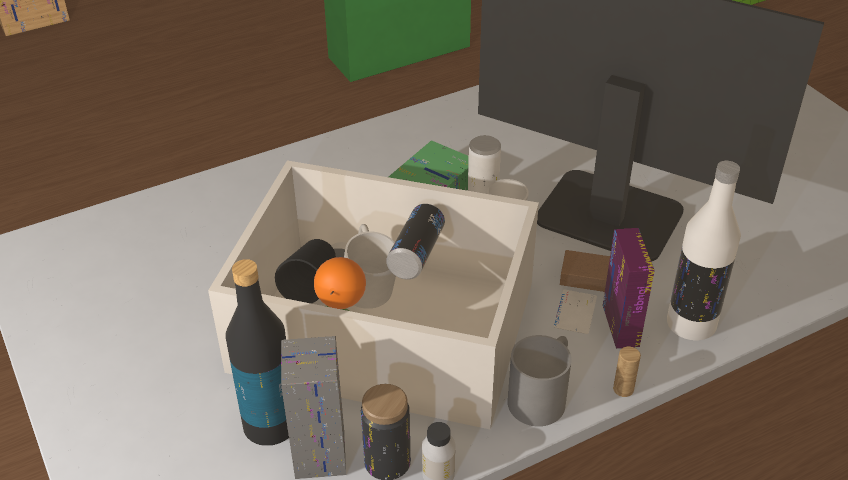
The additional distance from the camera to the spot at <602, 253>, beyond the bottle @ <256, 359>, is forty centimetres.
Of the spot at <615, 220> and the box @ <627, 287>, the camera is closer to the box @ <627, 287>.
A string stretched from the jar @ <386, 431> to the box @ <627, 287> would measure forty-one centimetres.
